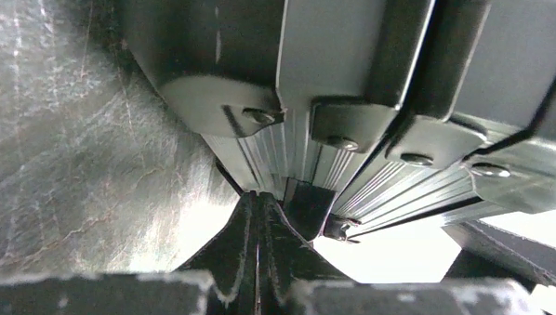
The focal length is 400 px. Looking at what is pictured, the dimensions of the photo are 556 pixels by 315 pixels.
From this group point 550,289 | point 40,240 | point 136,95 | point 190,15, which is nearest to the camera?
point 190,15

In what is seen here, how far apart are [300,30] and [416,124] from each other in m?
0.02

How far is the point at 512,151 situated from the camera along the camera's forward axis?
0.205 feet

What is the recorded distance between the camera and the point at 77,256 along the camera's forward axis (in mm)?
98

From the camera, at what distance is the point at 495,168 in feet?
0.24

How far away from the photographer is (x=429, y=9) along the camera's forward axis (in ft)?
0.17

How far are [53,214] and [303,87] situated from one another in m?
0.06

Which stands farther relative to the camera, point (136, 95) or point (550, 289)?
point (550, 289)

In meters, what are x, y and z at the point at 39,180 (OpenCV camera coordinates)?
(-0.046, 0.004, 0.076)

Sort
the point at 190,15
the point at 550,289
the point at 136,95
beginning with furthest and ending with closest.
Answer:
the point at 550,289, the point at 136,95, the point at 190,15

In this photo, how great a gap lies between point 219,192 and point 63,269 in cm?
14.1

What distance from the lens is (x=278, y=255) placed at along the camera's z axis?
0.09m

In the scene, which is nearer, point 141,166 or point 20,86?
point 20,86

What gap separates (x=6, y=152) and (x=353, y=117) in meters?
0.06

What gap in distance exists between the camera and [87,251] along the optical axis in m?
0.10

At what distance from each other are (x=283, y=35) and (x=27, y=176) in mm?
54

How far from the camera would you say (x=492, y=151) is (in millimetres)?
65

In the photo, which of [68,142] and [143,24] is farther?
[68,142]

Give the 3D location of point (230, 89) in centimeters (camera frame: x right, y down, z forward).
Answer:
(-0.8, -1.1, 6.5)

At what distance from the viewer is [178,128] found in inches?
5.53

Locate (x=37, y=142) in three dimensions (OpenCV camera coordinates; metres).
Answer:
(-0.045, -0.003, 0.073)

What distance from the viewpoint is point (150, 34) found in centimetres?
6.2

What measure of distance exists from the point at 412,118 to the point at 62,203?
0.07 meters
